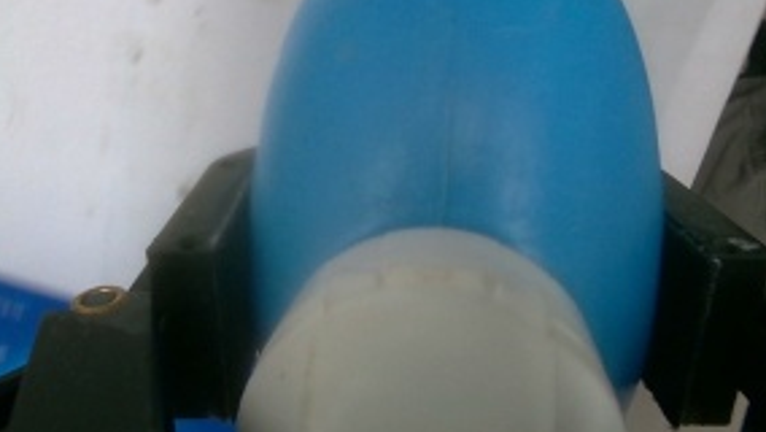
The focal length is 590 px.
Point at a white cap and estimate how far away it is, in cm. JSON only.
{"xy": [430, 390], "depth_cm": 5.4}
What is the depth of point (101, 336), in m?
0.07
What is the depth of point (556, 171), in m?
0.07
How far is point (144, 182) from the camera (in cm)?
32.2
